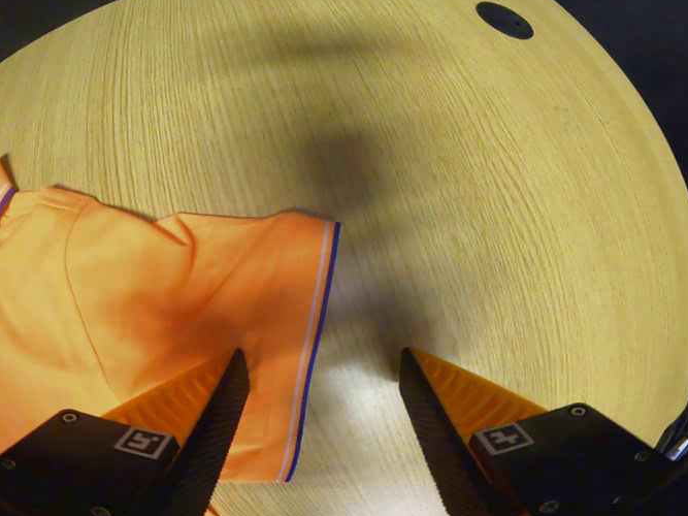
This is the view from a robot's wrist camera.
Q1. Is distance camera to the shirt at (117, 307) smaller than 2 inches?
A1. No.

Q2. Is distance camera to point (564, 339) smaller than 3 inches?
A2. No.

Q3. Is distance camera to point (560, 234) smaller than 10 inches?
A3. Yes.

